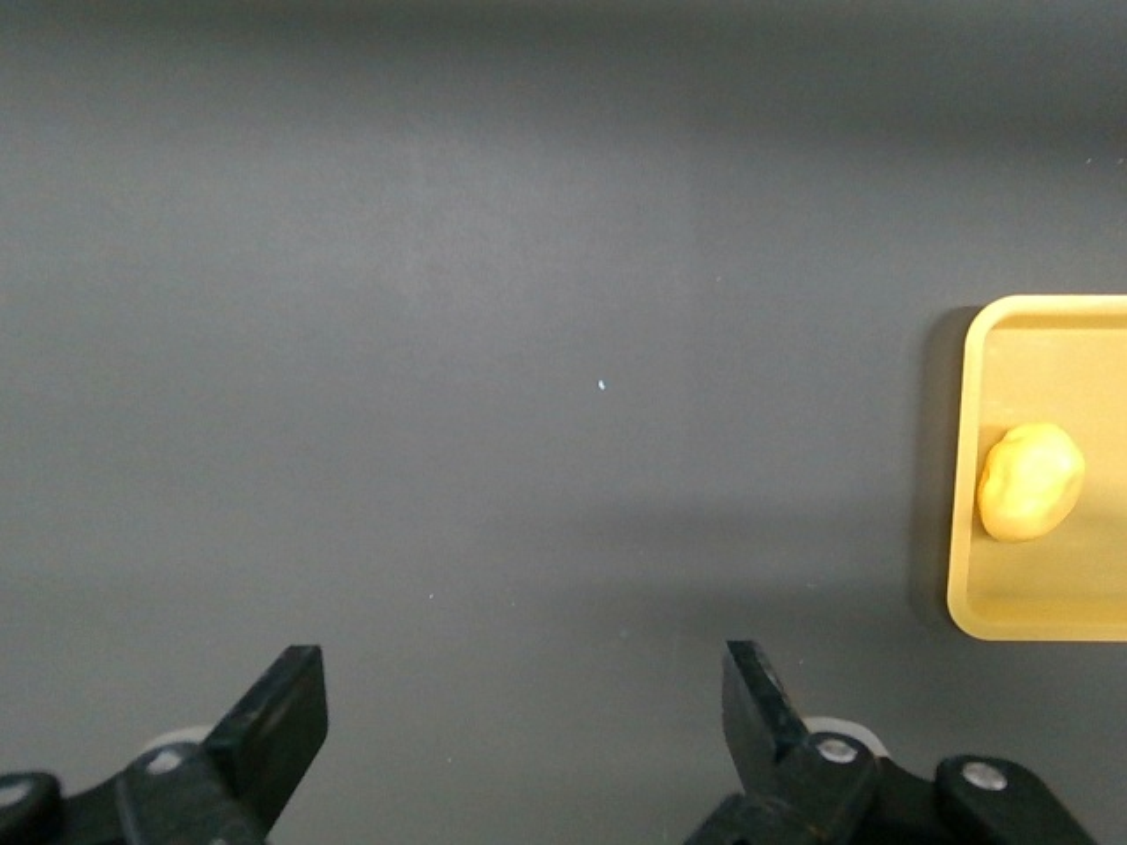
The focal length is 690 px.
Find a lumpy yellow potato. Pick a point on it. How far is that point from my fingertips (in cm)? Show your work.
Where the fingertips would meet: pixel (526, 688), depth ≈ 16.4 cm
Lumpy yellow potato: pixel (1031, 483), depth ≈ 48.3 cm
Forward = object depth - fingertip depth = 48.3 - 16.4 = 31.9 cm
Right of the fingertips ≈ 34.0 cm
Down from the fingertips ≈ -2.4 cm
Total distance = sqrt(forward^2 + right^2 + down^2) = sqrt(31.9^2 + 34.0^2 + (-2.4)^2) = 46.7 cm
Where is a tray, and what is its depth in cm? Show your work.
Position in the image: (1046, 356)
Edges: (1037, 296), (1037, 639)
Size in the image = 639 - 296 = 343 px
Real size ≈ 26.6 cm
Distance from the camera = focal length * real size / size in the image = 690 * 26.6 / 343 = 53.5 cm
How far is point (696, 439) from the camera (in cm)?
54.0
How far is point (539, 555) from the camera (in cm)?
55.4
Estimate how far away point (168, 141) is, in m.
0.521
